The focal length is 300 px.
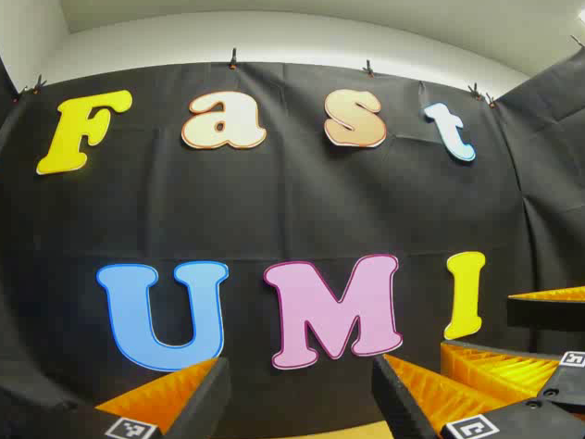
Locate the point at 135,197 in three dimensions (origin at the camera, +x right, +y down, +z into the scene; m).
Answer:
(-0.410, -0.066, 0.695)

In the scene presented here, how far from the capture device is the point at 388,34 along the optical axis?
157.4 cm

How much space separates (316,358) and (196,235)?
462 mm

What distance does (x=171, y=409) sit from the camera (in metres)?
0.082

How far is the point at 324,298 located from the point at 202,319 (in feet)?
0.994

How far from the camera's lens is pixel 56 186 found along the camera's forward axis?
66.5 centimetres

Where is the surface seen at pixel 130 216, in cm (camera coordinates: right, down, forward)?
(-41.6, -1.1, 68.3)

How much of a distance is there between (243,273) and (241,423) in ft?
1.661

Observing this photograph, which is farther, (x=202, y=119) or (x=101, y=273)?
(x=202, y=119)

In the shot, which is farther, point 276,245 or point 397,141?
point 397,141

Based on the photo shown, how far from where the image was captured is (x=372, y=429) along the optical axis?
693 mm

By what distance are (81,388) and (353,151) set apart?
1.170 meters

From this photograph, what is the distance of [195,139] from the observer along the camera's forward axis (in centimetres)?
76.0

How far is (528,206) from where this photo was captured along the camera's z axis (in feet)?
3.035

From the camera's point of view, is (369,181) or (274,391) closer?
(274,391)

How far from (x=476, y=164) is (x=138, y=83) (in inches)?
48.17

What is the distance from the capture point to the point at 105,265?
25.59 inches

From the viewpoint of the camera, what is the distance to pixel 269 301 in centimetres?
68.4

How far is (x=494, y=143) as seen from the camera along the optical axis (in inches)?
38.85

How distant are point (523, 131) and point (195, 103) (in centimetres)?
127.4

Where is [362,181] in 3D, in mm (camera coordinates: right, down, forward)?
(197, -121, 815)
